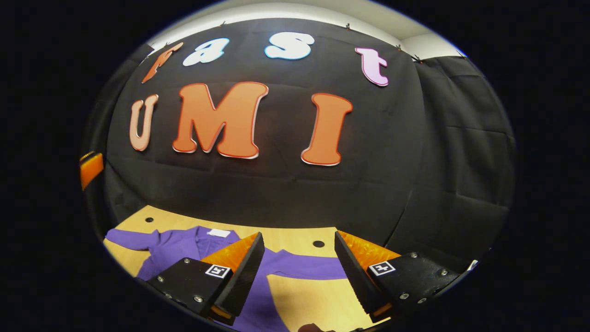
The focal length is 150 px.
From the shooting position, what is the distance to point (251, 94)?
0.418 m

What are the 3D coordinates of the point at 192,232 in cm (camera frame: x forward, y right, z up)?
(45.0, -43.1, -29.6)

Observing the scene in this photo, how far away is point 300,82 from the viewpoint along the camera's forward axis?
16.91 inches

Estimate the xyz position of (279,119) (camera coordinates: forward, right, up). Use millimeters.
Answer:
(467, -55, 193)

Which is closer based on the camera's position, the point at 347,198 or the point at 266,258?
the point at 266,258

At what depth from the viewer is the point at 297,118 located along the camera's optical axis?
47.6cm

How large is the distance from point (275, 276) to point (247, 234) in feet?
0.918

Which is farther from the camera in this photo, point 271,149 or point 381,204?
point 381,204

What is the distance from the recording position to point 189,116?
402 mm

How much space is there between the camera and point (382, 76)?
17.49 inches

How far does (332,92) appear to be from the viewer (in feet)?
1.497

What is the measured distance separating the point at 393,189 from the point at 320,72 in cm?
70.2

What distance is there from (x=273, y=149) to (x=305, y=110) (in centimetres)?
19.0

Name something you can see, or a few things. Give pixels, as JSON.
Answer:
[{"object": "purple button-front garment", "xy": [184, 251]}, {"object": "pale wooden counter", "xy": [299, 294]}]

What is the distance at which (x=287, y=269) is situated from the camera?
0.389m

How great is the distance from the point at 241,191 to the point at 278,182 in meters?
0.156

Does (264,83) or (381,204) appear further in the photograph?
(381,204)

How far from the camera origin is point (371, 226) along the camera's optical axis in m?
0.715
